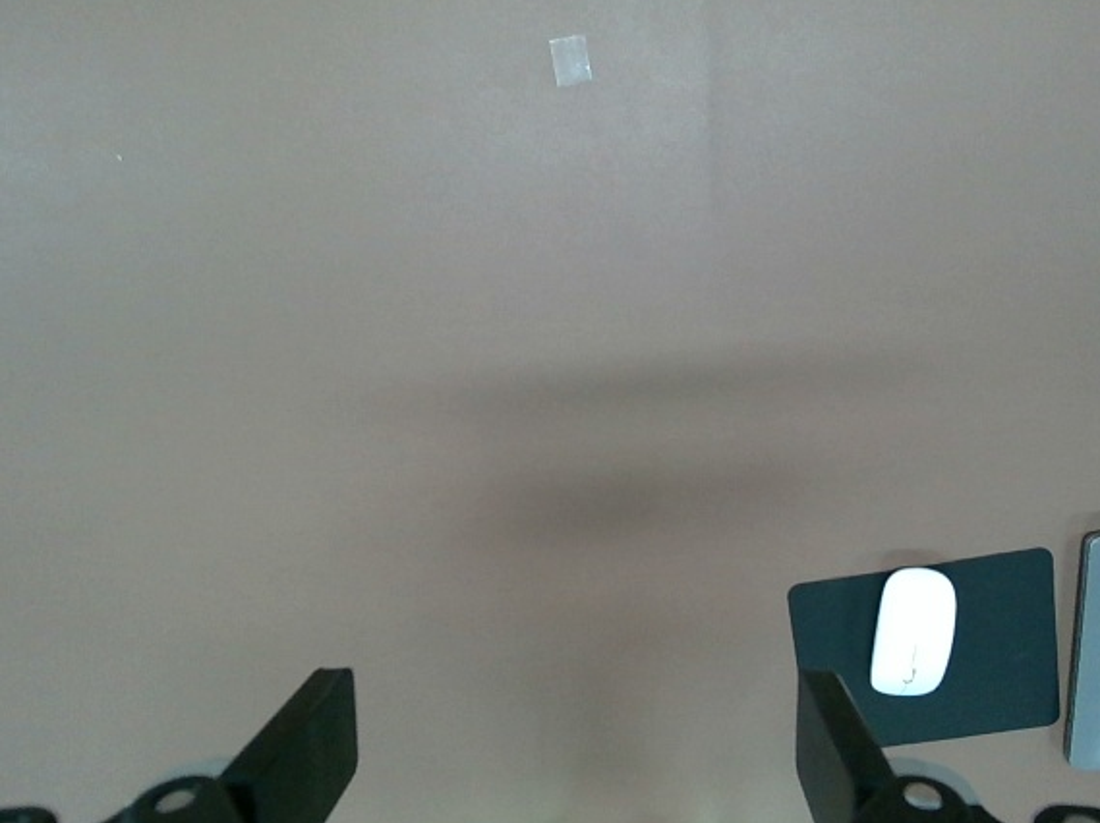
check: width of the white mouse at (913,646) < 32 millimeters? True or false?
false
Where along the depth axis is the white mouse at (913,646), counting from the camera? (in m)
I'd say 0.58 meters.
